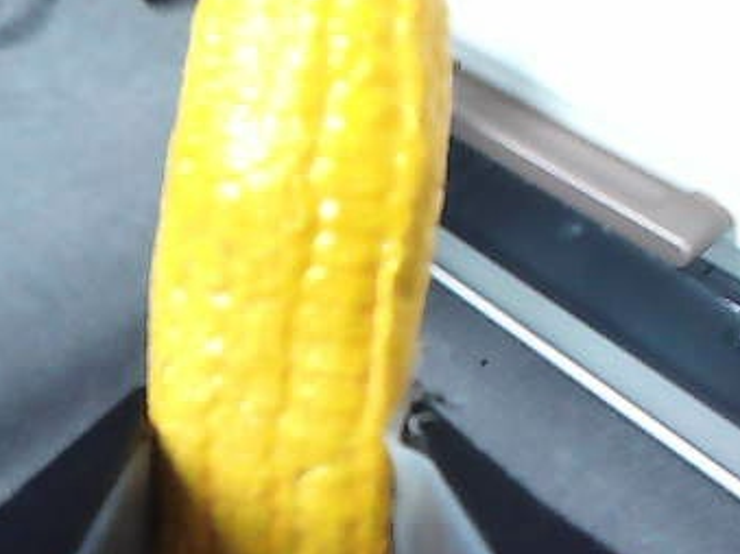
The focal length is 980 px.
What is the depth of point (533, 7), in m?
0.385
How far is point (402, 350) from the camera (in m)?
0.114
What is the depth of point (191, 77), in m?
0.116
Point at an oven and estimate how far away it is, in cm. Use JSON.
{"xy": [697, 11], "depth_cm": 37.1}
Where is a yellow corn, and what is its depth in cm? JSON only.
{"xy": [302, 230], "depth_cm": 10.8}
